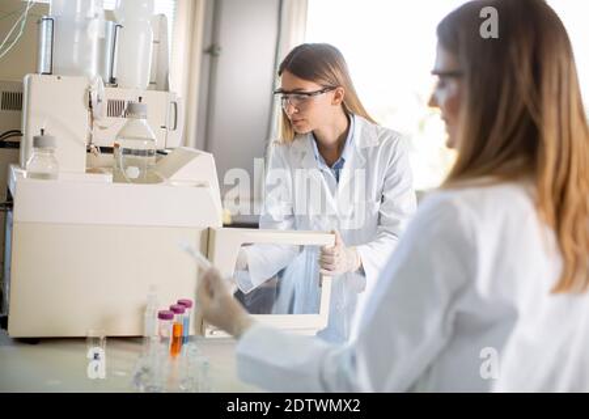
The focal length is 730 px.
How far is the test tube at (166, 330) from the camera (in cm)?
135.4
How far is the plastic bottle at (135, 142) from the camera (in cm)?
158.6
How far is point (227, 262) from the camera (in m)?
1.408
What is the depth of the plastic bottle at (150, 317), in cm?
139.8
